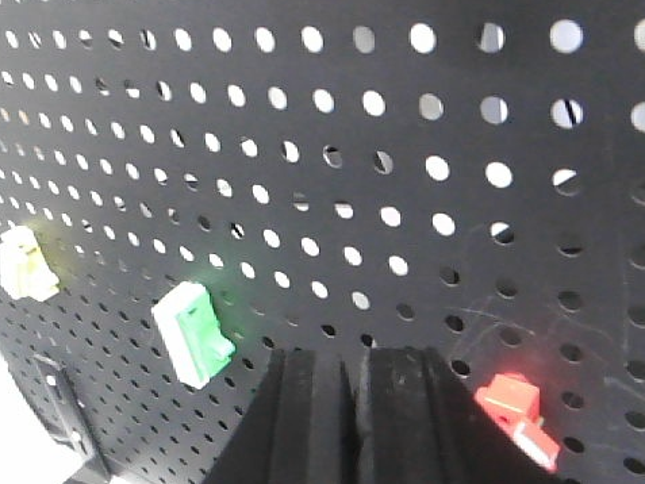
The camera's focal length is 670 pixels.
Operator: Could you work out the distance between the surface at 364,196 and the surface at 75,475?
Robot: 364 millimetres
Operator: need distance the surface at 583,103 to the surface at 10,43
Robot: 210 millimetres
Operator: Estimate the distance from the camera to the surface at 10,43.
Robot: 254 millimetres
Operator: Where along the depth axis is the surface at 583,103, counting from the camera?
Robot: 143 millimetres
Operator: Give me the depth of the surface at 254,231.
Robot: 224 millimetres
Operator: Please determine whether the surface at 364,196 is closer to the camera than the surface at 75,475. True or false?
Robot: true
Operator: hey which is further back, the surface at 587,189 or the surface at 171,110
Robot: the surface at 171,110
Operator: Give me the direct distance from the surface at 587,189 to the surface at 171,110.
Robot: 134 millimetres
